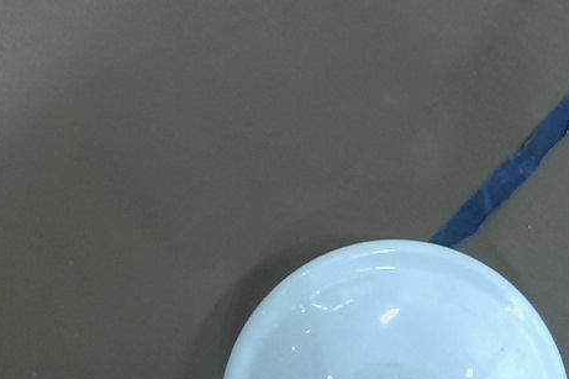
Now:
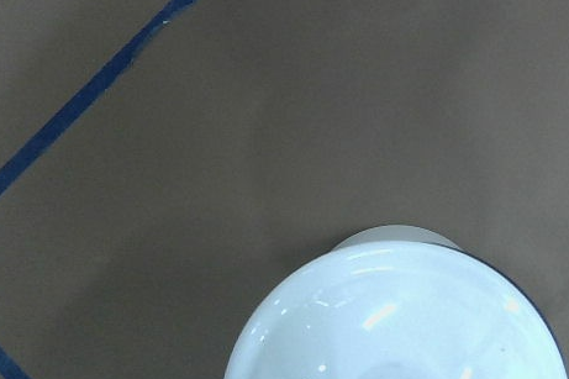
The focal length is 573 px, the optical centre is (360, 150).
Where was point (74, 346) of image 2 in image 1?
out of view
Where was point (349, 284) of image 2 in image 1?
moved
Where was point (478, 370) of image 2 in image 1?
moved
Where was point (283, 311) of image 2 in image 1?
moved
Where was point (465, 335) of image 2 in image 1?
moved
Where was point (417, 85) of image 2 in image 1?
out of view
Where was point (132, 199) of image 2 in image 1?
out of view
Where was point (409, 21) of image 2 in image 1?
out of view
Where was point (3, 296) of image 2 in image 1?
out of view
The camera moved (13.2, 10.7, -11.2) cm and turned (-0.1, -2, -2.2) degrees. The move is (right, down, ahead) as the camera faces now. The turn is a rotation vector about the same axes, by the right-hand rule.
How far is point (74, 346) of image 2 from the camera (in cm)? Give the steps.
In image 1: out of view, so can't triangulate
Estimated depth ~ 29.5 cm
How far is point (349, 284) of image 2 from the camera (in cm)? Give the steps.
In image 1: it moved, so can't triangulate
Estimated depth ~ 17.1 cm
